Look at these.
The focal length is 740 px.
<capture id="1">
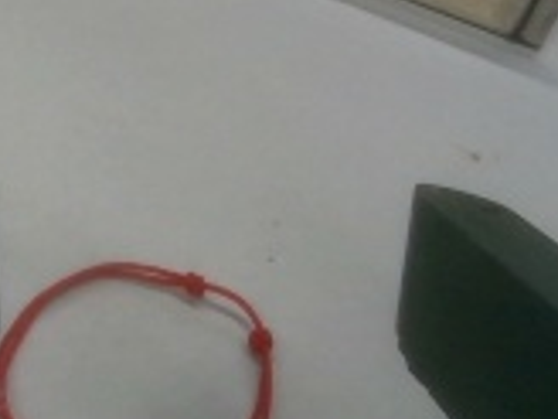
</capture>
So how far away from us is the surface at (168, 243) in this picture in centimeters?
The camera is 16.3 centimeters from the surface at (168, 243).
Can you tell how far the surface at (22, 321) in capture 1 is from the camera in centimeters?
That's 14.5 centimeters.
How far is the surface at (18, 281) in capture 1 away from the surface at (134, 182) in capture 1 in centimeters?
That's roughly 3.6 centimeters.
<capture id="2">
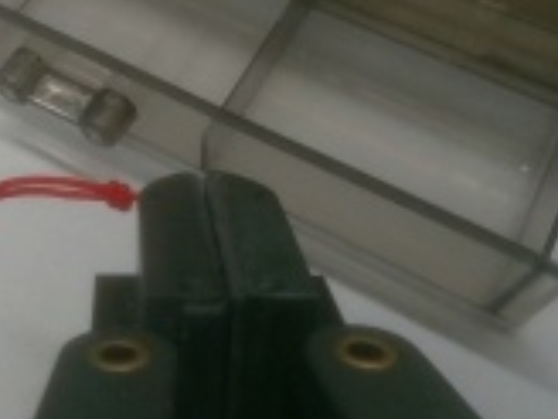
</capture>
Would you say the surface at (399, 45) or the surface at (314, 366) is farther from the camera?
Probably the surface at (399, 45).
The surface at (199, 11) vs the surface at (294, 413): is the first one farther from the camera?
yes
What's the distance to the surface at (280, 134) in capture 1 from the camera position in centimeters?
The surface at (280, 134) in capture 1 sits about 18.8 centimeters away.
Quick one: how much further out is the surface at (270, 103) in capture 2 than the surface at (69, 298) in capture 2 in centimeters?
Approximately 3.3 centimeters.
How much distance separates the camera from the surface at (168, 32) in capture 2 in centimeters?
About 20.6 centimeters.
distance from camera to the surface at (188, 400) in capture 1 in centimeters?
Around 14.4 centimeters.
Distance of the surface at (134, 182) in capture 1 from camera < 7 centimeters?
no
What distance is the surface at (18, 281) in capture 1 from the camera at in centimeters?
Roughly 15.1 centimeters from the viewpoint.
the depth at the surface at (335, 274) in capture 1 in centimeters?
Looks like 16.7 centimeters.
